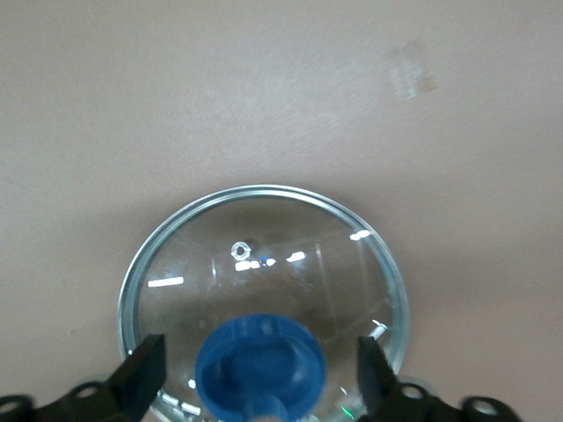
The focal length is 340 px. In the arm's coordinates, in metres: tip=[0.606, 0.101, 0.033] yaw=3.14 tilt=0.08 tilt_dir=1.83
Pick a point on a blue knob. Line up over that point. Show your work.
Blue knob: at (260, 364)
Spot straight below the gripper: (262, 343)
Offset right in the image ≈ -0.001 m
Offset up in the image ≈ -0.005 m
Image right, in the arm's axes = (cos(yaw), sin(yaw)) = (cos(3.14), sin(3.14)) = (-1.000, 0.002)
Image up, in the arm's axes = (-sin(yaw), cos(yaw)) = (-0.002, -1.000)
Move = offset right × image right + offset up × image up = -0.001 × (-1.000, 0.002) + (-0.005) × (-0.002, -1.000) = (0.001, 0.005) m
Goal = tip + move = (0.606, 0.101) + (0.001, 0.005) = (0.607, 0.106) m
Length of the move = √(0.001² + 0.005²) = 0.005 m
Lined up to begin with (within 0.02 m)? 0.005 < 0.02, so yes
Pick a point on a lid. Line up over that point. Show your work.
Lid: at (284, 251)
Spot straight below the gripper: (262, 343)
Offset right in the image ≈ 0.012 m
Offset up in the image ≈ 0.034 m
Image right, in the arm's axes = (cos(yaw), sin(yaw)) = (cos(3.14), sin(3.14)) = (-1.000, 0.002)
Image up, in the arm's axes = (-sin(yaw), cos(yaw)) = (-0.002, -1.000)
Move = offset right × image right + offset up × image up = 0.012 × (-1.000, 0.002) + 0.034 × (-0.002, -1.000) = (-0.012, -0.034) m
Goal = tip + move = (0.606, 0.101) + (-0.012, -0.034) = (0.594, 0.067) m
Length of the move = √((-0.012)² + (-0.034)²) = 0.036 m
Lined up to begin with (within 0.02 m)? 0.036 ≥ 0.02, so no
